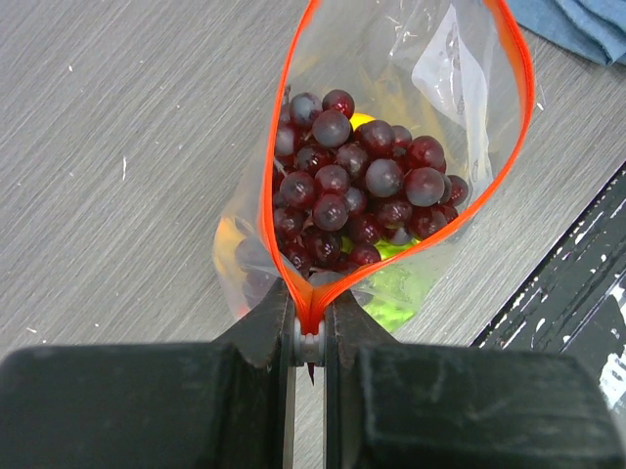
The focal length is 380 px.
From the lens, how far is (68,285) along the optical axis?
1.252ft

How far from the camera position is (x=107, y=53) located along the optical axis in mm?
397

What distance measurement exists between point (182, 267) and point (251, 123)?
0.159 m

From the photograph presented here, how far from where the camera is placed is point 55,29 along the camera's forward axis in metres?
0.401

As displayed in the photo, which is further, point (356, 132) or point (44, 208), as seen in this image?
point (44, 208)

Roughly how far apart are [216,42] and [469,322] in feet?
1.245

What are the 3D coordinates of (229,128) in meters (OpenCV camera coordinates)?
(-0.085, -0.109, 0.387)

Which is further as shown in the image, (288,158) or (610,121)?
(610,121)

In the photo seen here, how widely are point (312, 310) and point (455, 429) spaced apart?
80 mm

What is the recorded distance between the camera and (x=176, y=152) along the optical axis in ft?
1.271

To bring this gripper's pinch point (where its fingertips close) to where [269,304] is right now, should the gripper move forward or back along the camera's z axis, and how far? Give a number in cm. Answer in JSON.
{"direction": "back", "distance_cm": 4.2}

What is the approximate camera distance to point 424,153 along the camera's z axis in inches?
8.02

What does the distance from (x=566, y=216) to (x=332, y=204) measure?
0.991ft

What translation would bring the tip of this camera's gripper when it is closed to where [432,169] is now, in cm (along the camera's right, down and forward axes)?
(6.4, -5.1, 4.8)

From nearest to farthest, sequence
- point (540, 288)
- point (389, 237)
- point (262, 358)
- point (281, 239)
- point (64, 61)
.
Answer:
1. point (262, 358)
2. point (281, 239)
3. point (389, 237)
4. point (540, 288)
5. point (64, 61)

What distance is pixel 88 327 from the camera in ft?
1.240

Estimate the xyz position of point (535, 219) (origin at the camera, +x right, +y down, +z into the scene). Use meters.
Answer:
(0.217, -0.017, 0.371)

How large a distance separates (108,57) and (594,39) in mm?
482

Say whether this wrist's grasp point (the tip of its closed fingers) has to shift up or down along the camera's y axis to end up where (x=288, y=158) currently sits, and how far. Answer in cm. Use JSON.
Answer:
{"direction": "up", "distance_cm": 6.2}

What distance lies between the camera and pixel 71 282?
38.2cm

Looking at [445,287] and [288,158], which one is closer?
[288,158]

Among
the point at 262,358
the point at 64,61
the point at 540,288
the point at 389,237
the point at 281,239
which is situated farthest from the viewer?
the point at 64,61

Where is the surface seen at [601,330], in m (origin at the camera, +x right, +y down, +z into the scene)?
(0.272, 0.089, 0.359)

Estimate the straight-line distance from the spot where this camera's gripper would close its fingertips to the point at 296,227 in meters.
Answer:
0.051

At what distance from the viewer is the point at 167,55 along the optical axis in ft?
1.295

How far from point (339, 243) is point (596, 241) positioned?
0.307 meters

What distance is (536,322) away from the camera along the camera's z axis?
36.4 cm
